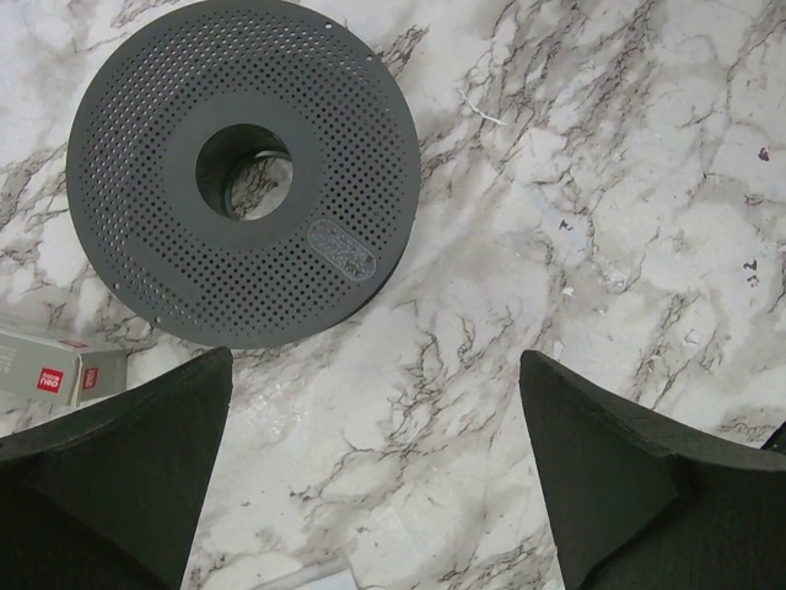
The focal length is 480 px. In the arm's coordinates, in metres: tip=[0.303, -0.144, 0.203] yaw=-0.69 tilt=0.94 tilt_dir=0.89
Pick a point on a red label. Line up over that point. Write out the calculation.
Red label: at (50, 380)
Where the gripper would land: (387, 346)
Error right in the picture ≈ -0.196 m
Error up in the picture ≈ -0.019 m
Picture right, in the arm's axes = (cos(yaw), sin(yaw)) = (cos(-0.69), sin(-0.69)) = (0.771, -0.637)
Picture up, in the arm's axes = (-sin(yaw), cos(yaw)) = (0.637, 0.771)
Move = error right × picture right + error up × picture up = -0.196 × (0.771, -0.637) + (-0.019) × (0.637, 0.771) = (-0.163, 0.110) m
Goal = tip + move = (0.303, -0.144) + (-0.163, 0.110) = (0.140, -0.034) m
Distance to move = √((-0.163)² + 0.110²) = 0.197 m
Lined up before the move (within 0.02 m)? 0.197 ≥ 0.02, so no
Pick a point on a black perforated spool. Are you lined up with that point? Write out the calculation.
Black perforated spool: at (222, 82)
Where the gripper would land: (387, 346)
Error right in the picture ≈ -0.094 m
Error up in the picture ≈ 0.151 m
Picture right, in the arm's axes = (cos(yaw), sin(yaw)) = (cos(-0.69), sin(-0.69)) = (0.771, -0.637)
Picture up, in the arm's axes = (-sin(yaw), cos(yaw)) = (0.637, 0.771)
Move = error right × picture right + error up × picture up = -0.094 × (0.771, -0.637) + 0.151 × (0.637, 0.771) = (0.024, 0.176) m
Goal = tip + move = (0.303, -0.144) + (0.024, 0.176) = (0.327, 0.032) m
Distance to move = √(0.024² + 0.176²) = 0.178 m
Lined up (within 0.02 m)? 0.178 ≥ 0.02, so no
